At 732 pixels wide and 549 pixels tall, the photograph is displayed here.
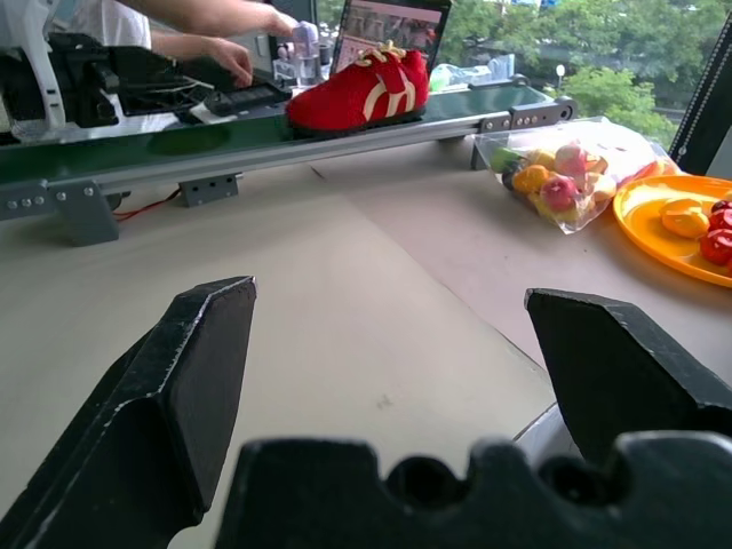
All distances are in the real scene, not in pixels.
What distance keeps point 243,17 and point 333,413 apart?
0.750m

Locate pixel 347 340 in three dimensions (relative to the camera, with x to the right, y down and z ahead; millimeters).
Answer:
(-11, 52, 354)

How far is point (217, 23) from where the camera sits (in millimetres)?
745

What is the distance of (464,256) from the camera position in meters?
0.438

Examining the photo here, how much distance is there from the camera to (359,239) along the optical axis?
0.466 meters

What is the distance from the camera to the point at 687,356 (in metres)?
0.065

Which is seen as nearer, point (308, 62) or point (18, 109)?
point (18, 109)

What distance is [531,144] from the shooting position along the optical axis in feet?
1.714

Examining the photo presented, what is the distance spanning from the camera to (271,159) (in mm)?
469

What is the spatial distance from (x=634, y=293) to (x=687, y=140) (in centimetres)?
52.6

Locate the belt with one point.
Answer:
[229, 138]

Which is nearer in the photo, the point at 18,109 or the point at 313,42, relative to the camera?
the point at 18,109

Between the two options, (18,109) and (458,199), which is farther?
(458,199)

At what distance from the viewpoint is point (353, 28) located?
2.985 feet

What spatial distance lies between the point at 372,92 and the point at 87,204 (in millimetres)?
297

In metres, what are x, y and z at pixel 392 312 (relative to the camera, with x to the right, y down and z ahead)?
(0.026, 0.033, 0.378)

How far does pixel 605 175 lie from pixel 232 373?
48.7cm

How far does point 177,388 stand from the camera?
0.060 metres
